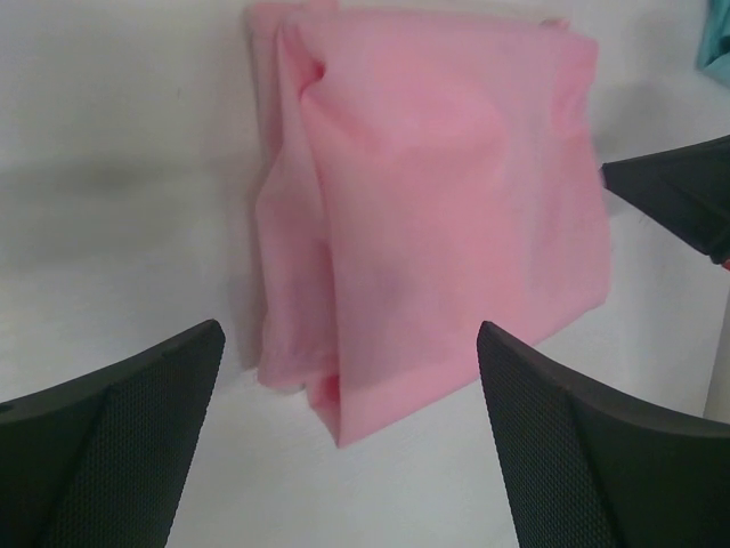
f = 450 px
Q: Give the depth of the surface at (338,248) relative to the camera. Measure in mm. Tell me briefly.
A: The depth at the surface at (338,248) is 189 mm.
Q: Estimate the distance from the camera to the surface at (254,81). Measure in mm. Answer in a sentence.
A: The camera sees the surface at (254,81) at a depth of 187 mm.
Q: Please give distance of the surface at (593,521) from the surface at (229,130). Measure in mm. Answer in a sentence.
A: A straight line from the surface at (593,521) to the surface at (229,130) would be 178 mm long.
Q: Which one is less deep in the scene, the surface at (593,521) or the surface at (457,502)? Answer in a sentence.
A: The nearer to the camera, of the surface at (593,521) and the surface at (457,502), is the surface at (593,521).
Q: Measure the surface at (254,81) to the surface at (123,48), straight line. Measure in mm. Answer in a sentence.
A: As the crow flies, the surface at (254,81) to the surface at (123,48) is 49 mm.
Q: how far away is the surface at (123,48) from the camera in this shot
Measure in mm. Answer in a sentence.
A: In this image, the depth of the surface at (123,48) is roughly 158 mm.
